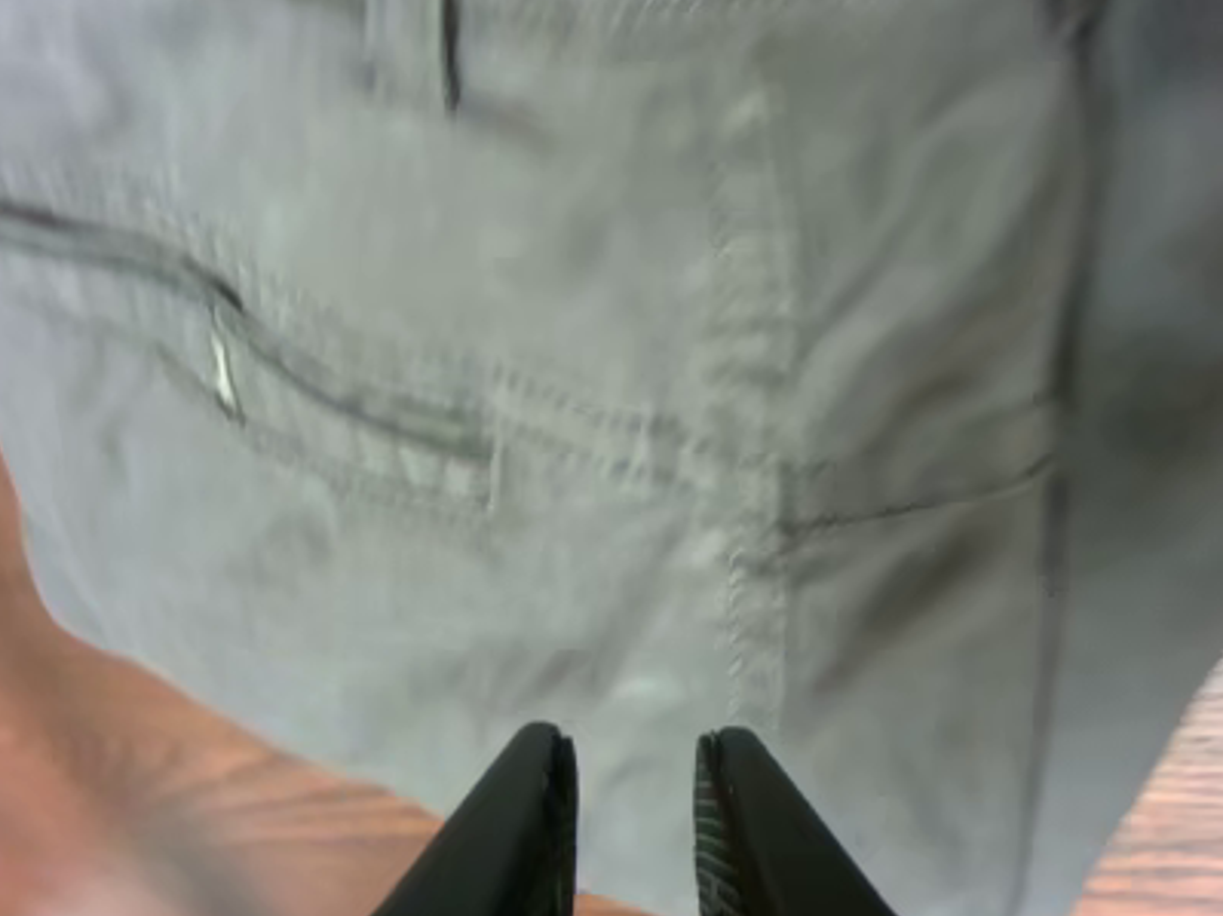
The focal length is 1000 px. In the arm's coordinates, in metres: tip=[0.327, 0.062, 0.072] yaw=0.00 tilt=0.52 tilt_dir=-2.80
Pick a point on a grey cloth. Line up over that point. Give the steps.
Grey cloth: pixel (672, 310)
Spot straight below the gripper: (876, 392)
Error right in the image ≈ -0.036 m
Error up in the image ≈ 0.003 m
Image right, in the arm's axes = (cos(yaw), sin(yaw)) = (cos(0.00), sin(0.00)) = (1.000, 0.000)
Image up, in the arm's axes = (-sin(yaw), cos(yaw)) = (0.000, 1.000)
Move = error right × image right + error up × image up = -0.036 × (1.000, 0.000) + 0.003 × (0.000, 1.000) = (-0.036, 0.003) m
Target = tip + move = (0.327, 0.062) + (-0.036, 0.003) = (0.291, 0.065) m
Distance to move = √((-0.036)² + 0.003²) = 0.036 m
Lined up already (within 0.02 m)? 0.036 ≥ 0.02, so no
